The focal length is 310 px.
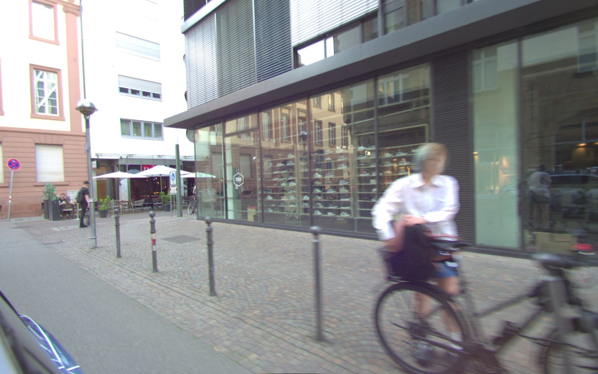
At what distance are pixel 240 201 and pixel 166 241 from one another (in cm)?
383

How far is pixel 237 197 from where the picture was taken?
11260mm

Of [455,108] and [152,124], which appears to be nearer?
[455,108]

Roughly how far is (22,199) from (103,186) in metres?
8.91

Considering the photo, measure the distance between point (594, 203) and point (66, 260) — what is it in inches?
524

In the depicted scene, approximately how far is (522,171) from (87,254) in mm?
9303

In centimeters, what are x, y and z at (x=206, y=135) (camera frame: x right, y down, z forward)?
(-727, -403, 2570)

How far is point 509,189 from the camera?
5.55 meters

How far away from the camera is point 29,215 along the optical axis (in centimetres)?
1749

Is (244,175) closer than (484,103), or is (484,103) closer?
(484,103)

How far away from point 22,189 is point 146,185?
884 centimetres

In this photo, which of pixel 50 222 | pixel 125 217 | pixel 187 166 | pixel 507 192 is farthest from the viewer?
pixel 187 166

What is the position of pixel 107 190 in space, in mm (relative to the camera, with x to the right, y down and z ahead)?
(-12977, 324, 21547)

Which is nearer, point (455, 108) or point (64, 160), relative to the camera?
point (455, 108)

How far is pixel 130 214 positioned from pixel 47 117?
7.36 m

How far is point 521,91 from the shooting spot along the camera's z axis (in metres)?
5.24

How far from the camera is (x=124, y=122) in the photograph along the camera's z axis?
21.5 metres

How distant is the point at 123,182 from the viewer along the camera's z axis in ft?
69.3

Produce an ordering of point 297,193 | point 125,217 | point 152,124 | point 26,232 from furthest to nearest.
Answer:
point 152,124 > point 125,217 > point 26,232 > point 297,193

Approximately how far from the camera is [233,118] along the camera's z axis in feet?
37.0

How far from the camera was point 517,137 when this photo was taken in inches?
214

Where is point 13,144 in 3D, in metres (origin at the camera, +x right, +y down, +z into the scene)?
(-15.42, -2.22, 17.08)

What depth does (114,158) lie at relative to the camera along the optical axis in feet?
67.9
